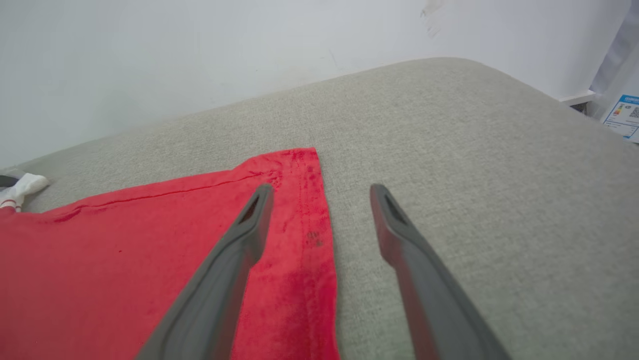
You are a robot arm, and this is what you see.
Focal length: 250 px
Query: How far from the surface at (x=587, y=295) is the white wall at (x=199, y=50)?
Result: Around 58.0 cm, point to point.
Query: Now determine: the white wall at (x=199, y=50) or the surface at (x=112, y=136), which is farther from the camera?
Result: The white wall at (x=199, y=50) is deeper.
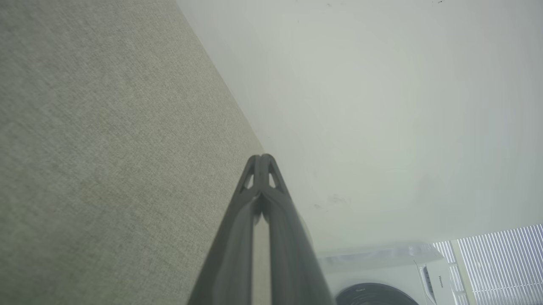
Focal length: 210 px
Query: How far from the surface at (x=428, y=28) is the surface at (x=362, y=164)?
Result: Around 44.3 cm, point to point.
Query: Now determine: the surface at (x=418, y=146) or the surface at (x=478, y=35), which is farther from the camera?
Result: The surface at (x=418, y=146) is deeper.
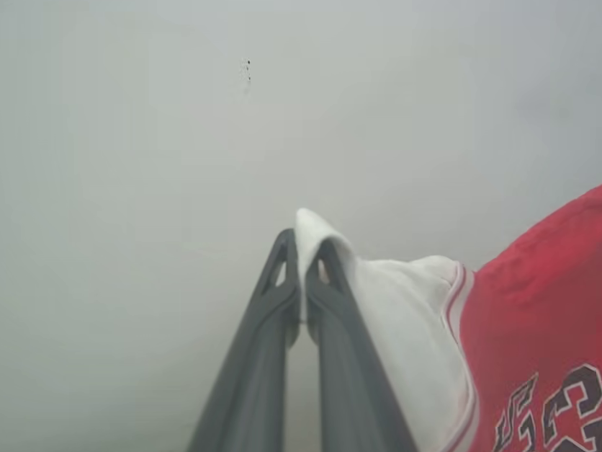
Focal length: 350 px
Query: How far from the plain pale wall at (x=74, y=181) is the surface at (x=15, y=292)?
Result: Around 19.4 cm, point to point.
